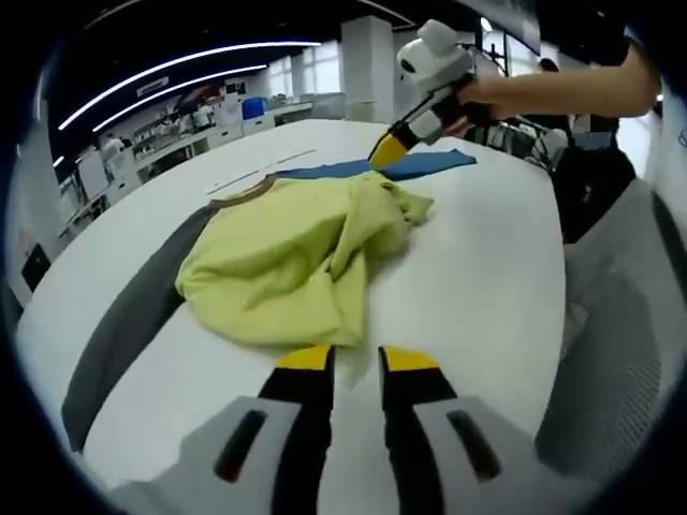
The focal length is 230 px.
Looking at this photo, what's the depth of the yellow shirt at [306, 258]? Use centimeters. It's about 19.9 cm away.
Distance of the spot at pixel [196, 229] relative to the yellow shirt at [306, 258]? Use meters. 0.205 m
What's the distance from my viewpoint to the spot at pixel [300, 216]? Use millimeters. Around 276 mm.
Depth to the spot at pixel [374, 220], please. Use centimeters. Estimated at 19.3 cm.
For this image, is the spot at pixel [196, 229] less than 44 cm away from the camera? Yes
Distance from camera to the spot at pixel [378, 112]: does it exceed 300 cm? Yes
